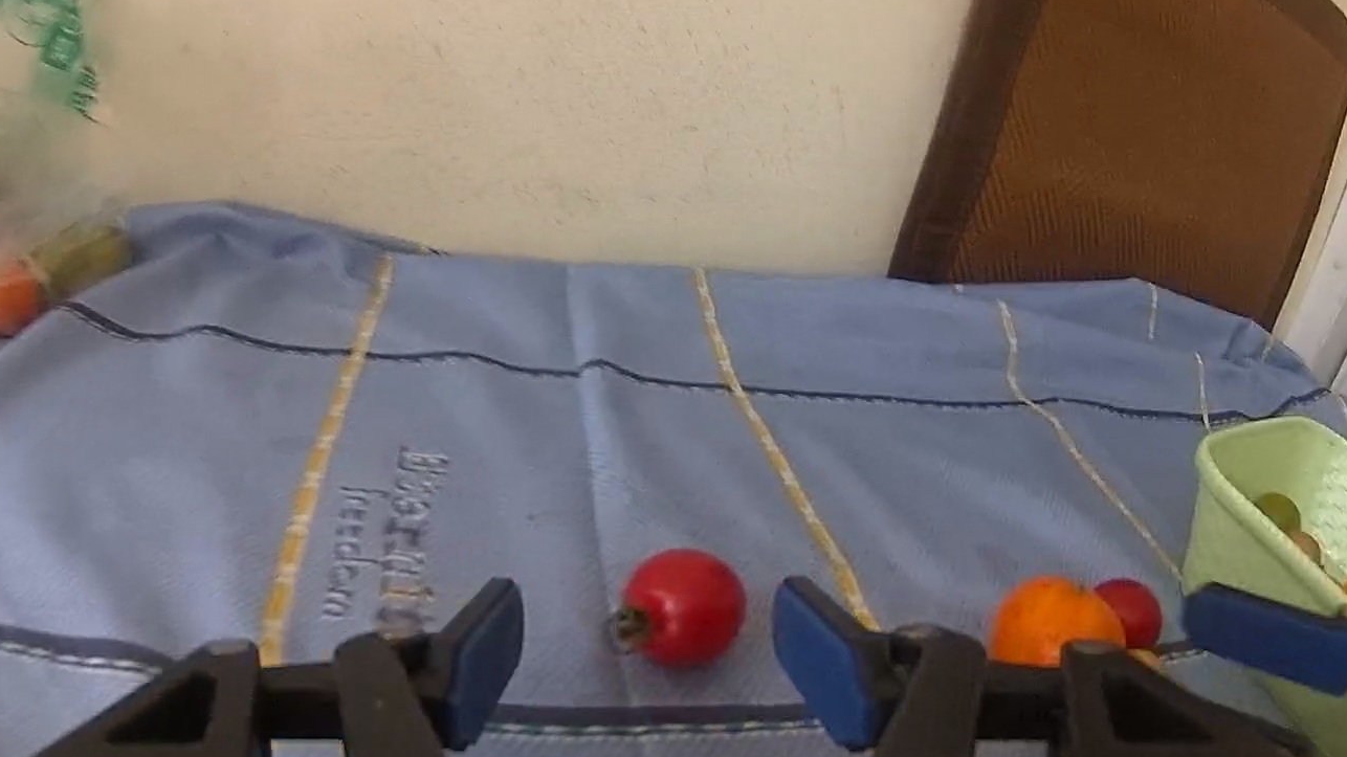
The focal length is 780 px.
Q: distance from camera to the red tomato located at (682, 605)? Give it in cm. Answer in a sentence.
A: Seen from the camera, the red tomato located at (682, 605) lies at a depth of 17.5 cm.
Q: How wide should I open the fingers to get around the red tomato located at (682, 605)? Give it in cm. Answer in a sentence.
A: From the image, the width of the red tomato located at (682, 605) is estimated at 2.9 cm.
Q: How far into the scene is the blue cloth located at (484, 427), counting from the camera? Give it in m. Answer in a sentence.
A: From where the picture was taken, the blue cloth located at (484, 427) is about 0.259 m away.
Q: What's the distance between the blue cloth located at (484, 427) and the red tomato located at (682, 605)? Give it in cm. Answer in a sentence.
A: From the blue cloth located at (484, 427) to the red tomato located at (682, 605) it is 11.2 cm.
